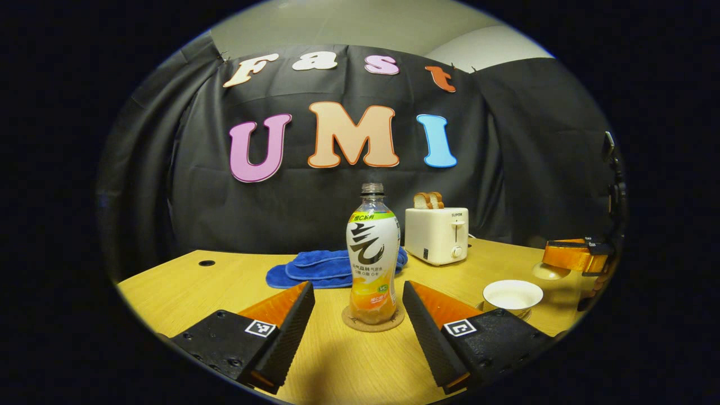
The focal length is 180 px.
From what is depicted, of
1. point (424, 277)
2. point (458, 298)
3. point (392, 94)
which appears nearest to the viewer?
point (458, 298)

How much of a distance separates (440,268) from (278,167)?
550mm

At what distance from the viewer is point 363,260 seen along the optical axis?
6.44 inches

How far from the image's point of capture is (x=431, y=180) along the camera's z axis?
661mm

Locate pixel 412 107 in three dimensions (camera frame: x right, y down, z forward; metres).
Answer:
(0.229, -0.483, 0.645)

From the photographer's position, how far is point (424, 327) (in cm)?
7.9

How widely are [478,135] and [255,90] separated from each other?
1051 millimetres

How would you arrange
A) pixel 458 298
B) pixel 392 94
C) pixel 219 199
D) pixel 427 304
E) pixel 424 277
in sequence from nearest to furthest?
pixel 427 304, pixel 458 298, pixel 424 277, pixel 219 199, pixel 392 94

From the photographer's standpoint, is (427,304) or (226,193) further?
(226,193)

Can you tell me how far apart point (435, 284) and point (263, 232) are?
0.507m

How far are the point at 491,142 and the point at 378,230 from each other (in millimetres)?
963

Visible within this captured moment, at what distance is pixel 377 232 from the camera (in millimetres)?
161

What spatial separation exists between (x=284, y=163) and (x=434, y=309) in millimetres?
559

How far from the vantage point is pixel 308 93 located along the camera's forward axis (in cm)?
54.3

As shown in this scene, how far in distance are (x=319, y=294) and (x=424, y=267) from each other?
23.7cm

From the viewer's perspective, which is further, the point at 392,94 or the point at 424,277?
the point at 392,94

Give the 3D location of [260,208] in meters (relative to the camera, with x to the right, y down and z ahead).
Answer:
(-0.312, 0.009, 0.509)

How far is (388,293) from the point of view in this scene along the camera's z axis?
17.5 cm

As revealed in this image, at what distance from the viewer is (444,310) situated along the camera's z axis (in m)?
0.087

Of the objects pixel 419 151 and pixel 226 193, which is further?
pixel 419 151

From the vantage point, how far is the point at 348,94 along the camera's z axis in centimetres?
57.6

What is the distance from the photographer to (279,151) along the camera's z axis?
512 millimetres

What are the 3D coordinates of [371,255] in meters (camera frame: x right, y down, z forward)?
(0.012, 0.052, 0.161)
